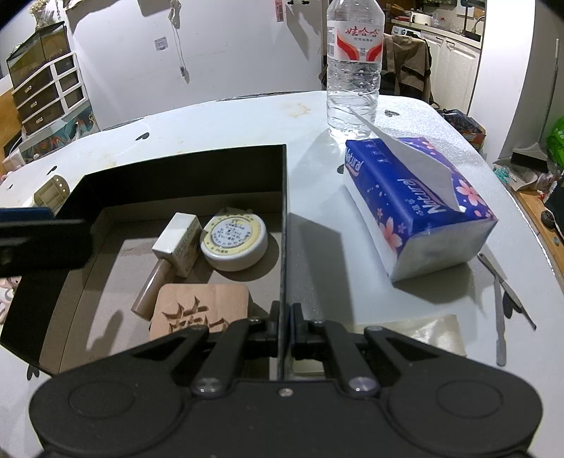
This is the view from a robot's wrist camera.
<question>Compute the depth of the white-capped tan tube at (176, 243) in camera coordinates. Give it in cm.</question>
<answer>17.2 centimeters</answer>
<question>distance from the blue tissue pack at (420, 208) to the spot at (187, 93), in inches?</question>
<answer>45.3 inches</answer>
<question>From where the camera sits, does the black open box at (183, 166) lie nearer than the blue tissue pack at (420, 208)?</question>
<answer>No</answer>
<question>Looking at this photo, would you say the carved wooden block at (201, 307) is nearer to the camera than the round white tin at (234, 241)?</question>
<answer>Yes</answer>
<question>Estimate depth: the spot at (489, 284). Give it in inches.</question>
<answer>6.6 inches</answer>
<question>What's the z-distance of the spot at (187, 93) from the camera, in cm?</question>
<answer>95.0 centimeters</answer>
